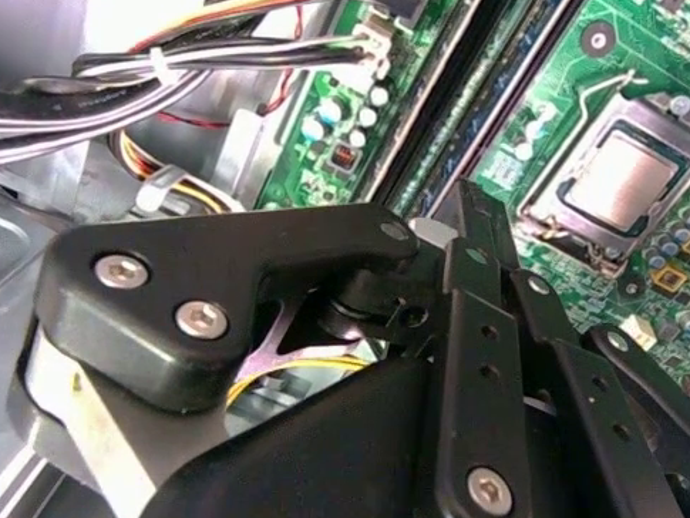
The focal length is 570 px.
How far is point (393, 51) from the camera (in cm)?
18.9
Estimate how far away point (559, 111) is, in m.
0.205
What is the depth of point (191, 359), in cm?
6.8
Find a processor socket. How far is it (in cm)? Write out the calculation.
Pixel: (619, 172)
Edges: (558, 247), (669, 113)
Span in the image = sqrt((669 - 558)**2 + (247 - 113)**2) = 174 px
Actual span ~ 6.5 cm
Distance = focal length * actual span / span in the image = 570 * 6.5 / 174 = 21.3 cm
